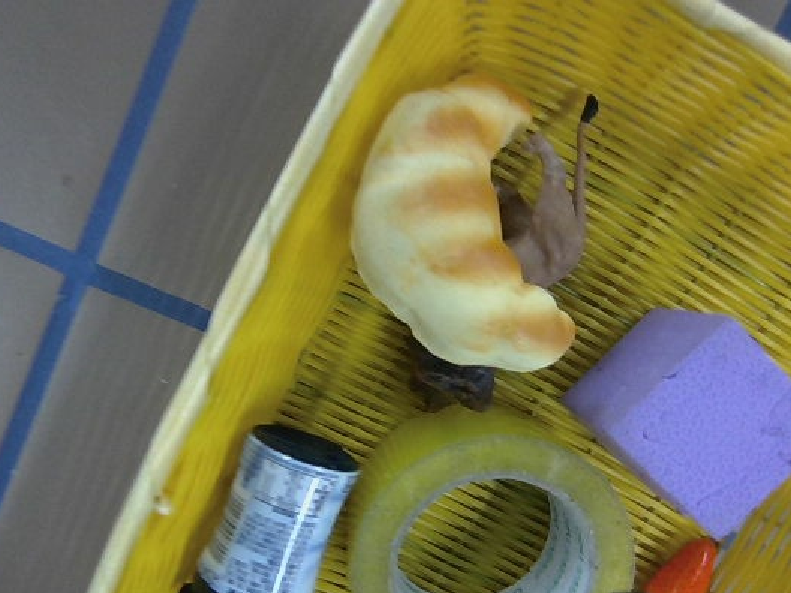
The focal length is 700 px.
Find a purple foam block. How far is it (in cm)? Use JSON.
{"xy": [692, 414], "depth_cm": 26.0}
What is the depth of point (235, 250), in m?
0.300
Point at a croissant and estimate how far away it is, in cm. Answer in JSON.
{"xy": [451, 225], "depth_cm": 22.9}
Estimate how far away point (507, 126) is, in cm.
25.6
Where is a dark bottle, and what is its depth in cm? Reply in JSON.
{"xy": [273, 538], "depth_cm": 26.6}
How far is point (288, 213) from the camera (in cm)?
23.6
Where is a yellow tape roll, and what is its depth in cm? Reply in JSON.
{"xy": [384, 515], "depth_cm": 26.7}
